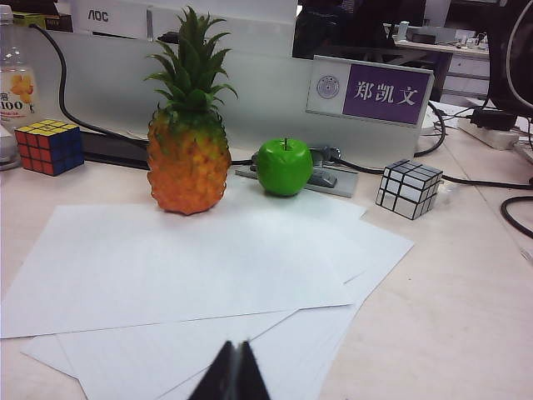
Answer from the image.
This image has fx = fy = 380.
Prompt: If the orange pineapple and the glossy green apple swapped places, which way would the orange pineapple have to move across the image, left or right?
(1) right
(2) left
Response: 1

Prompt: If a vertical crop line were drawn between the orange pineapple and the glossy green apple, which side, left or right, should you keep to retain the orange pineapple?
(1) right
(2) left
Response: 2

